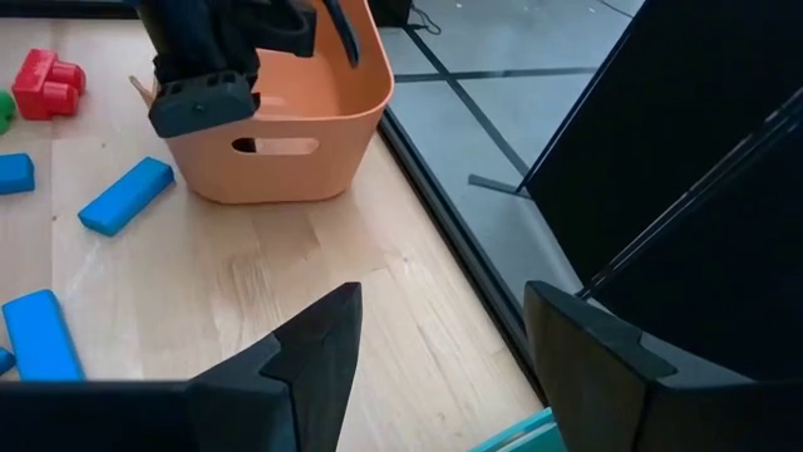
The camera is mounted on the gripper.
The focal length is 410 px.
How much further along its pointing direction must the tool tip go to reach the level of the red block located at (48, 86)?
~28.0 cm
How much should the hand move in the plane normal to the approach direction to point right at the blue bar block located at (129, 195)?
23.1 cm left / 3.3 cm down
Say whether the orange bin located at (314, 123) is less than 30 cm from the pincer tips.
yes
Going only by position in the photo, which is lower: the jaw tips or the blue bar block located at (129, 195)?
the jaw tips
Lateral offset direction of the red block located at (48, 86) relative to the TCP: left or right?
left
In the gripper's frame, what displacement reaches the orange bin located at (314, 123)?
7.4 cm left / 2.4 cm up / 19.5 cm forward
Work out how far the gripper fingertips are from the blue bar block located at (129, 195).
~31.7 cm
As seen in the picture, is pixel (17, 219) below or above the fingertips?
above
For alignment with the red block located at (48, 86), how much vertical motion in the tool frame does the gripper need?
4.8 cm up
